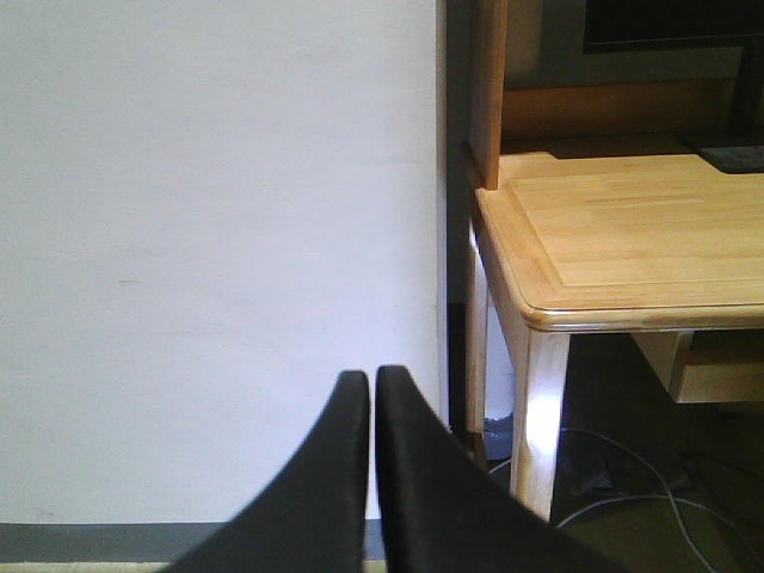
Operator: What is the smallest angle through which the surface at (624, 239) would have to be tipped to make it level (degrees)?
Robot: 0°
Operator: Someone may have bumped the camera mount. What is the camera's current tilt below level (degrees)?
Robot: 30°
